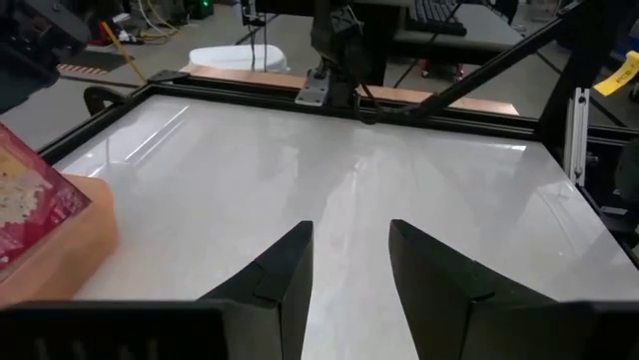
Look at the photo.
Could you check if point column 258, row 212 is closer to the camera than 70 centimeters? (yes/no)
Yes
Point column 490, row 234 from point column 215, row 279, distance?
Roughly 30.9 centimeters
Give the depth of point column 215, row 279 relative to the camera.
Roughly 31.2 centimeters
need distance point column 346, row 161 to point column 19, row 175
Roughly 37.0 centimeters
